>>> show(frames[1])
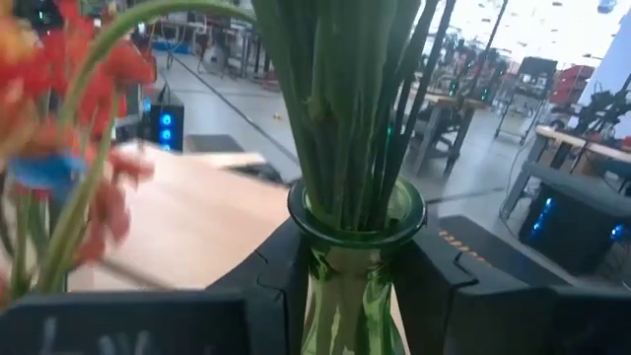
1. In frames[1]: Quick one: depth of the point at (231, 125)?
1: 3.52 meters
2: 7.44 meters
1
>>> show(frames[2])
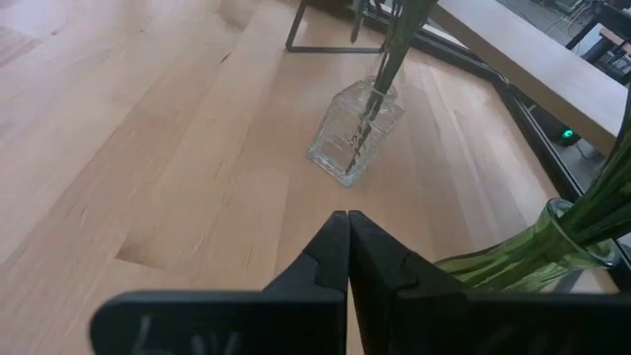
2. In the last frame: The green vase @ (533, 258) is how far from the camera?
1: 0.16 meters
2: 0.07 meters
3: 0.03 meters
1
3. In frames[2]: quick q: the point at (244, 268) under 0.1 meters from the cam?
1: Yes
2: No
2
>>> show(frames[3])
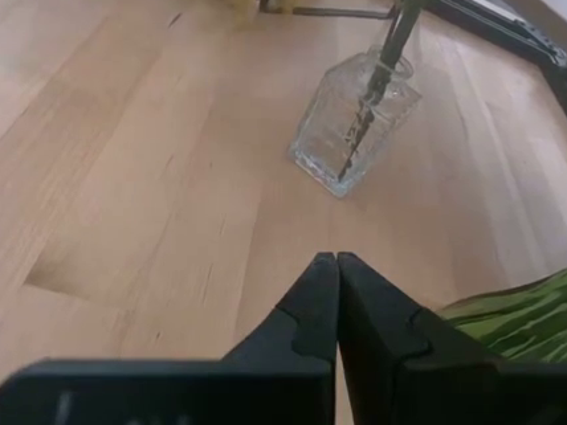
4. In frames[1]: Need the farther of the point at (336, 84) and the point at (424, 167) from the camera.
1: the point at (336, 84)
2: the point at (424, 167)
2
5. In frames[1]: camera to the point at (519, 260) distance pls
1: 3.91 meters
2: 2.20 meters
2
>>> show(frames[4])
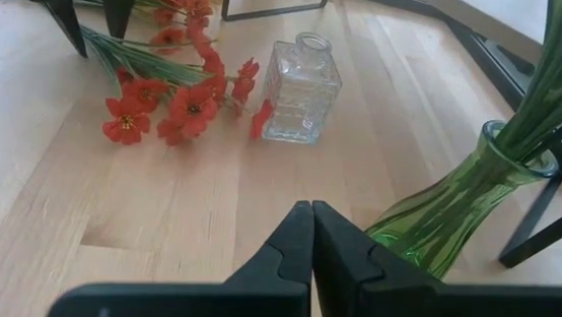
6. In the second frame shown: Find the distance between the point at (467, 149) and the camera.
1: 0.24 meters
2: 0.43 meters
2
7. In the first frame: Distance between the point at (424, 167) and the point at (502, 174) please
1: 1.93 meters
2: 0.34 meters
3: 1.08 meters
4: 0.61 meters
3
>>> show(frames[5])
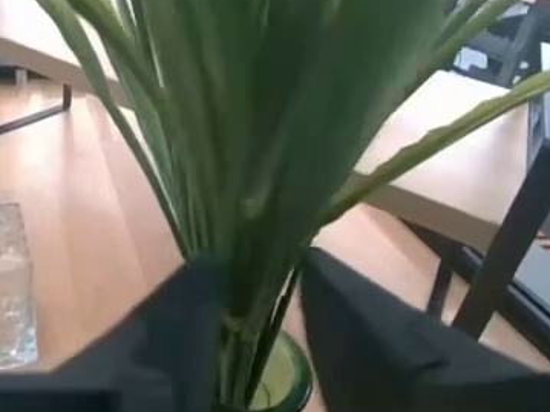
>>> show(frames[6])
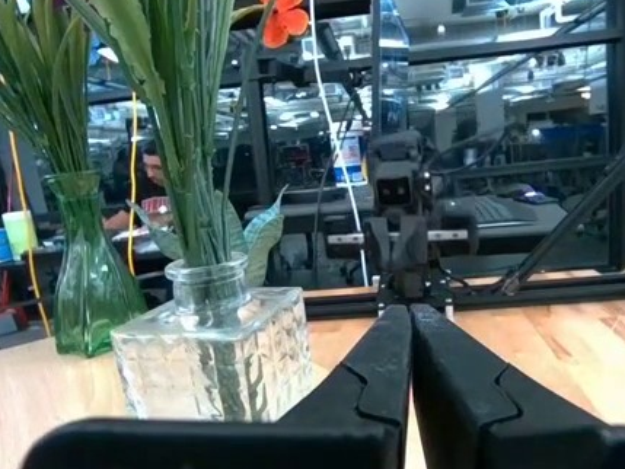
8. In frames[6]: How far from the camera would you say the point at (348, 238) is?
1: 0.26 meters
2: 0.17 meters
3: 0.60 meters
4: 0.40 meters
3
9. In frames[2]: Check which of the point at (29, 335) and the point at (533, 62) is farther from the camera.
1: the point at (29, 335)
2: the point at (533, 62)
2
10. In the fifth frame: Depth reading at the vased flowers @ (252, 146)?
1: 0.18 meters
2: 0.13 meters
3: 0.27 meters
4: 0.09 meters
4
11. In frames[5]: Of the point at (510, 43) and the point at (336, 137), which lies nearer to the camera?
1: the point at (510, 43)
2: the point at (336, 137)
2
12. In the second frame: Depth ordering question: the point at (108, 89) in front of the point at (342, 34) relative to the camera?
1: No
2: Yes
2
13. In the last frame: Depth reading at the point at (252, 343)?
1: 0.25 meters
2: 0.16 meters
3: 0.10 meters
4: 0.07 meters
2
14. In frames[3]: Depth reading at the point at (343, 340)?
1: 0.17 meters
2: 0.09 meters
2
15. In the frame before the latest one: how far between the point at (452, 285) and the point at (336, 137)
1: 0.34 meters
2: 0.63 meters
1
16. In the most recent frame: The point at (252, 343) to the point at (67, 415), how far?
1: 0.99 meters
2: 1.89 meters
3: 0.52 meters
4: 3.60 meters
3
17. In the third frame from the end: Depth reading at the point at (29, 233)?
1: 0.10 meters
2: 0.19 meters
2
